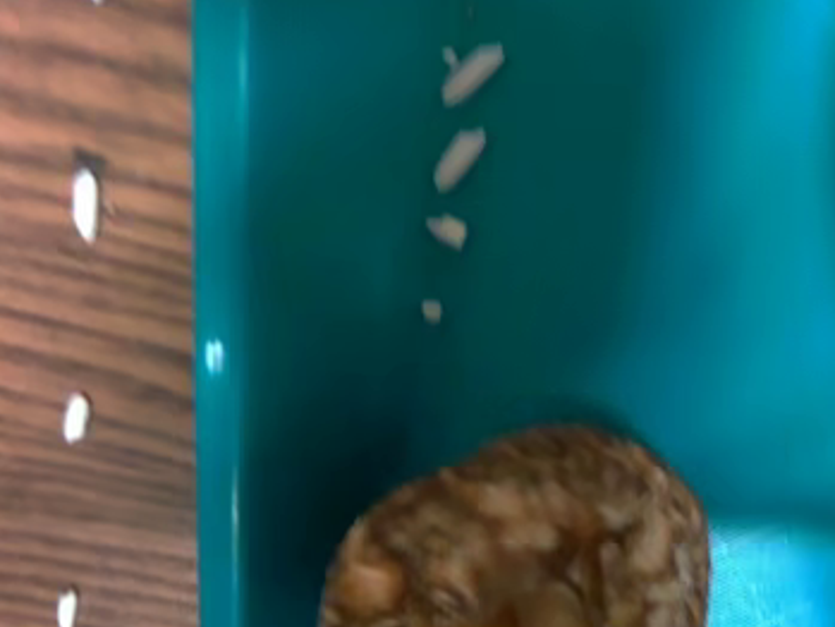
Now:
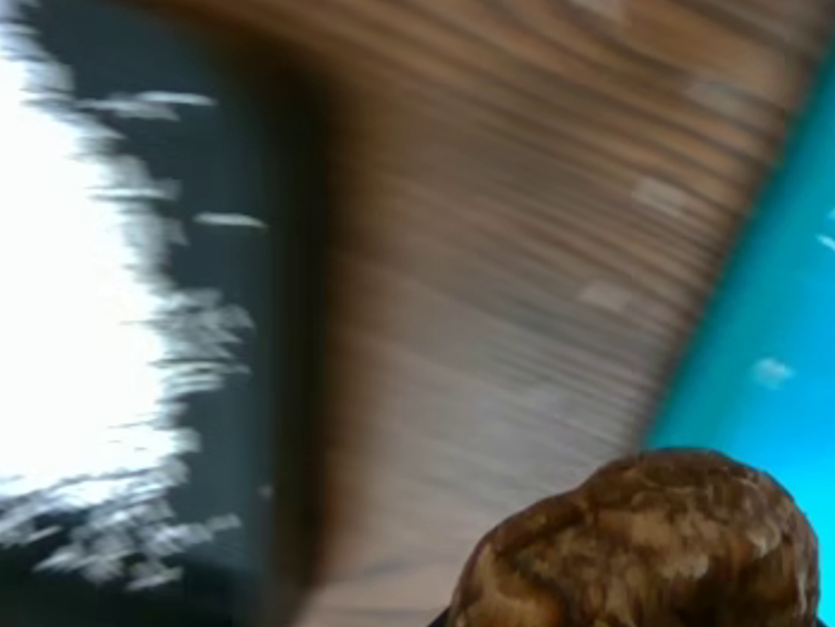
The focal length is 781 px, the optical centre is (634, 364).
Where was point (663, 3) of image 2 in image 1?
out of view
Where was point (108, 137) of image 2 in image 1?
out of view
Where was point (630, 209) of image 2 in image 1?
[62, 245]
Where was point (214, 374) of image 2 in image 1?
out of view
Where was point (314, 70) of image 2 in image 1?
out of view
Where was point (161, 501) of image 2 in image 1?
out of view
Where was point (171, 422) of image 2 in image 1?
out of view
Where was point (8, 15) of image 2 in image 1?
out of view
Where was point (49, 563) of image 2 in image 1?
out of view
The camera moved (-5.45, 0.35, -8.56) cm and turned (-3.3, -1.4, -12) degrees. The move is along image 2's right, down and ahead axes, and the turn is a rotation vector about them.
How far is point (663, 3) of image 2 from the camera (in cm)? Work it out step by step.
Same point in image 1: out of view, so can't triangulate
Depth by eye ~ 15.1 cm
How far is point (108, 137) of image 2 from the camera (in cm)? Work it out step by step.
Same point in image 1: out of view, so can't triangulate
Depth by eye ~ 17.4 cm
